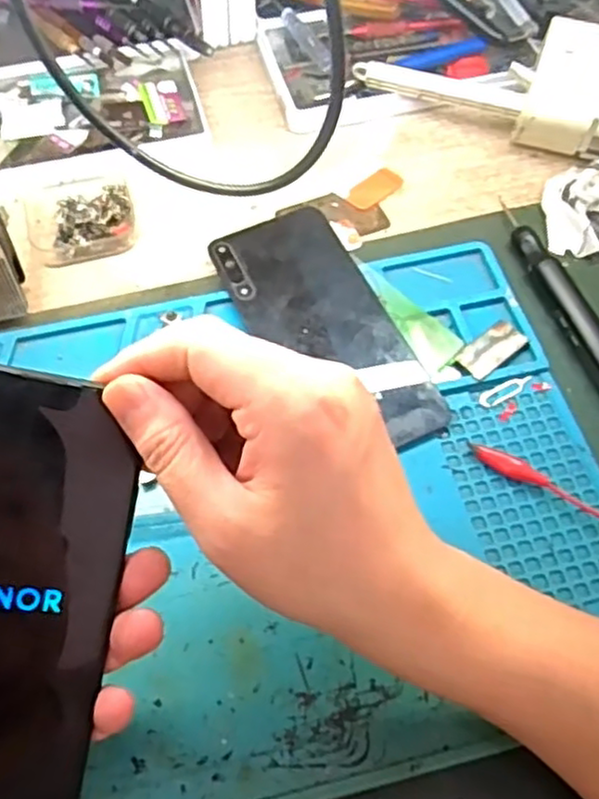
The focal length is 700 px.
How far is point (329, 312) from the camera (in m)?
0.371
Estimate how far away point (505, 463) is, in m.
0.333
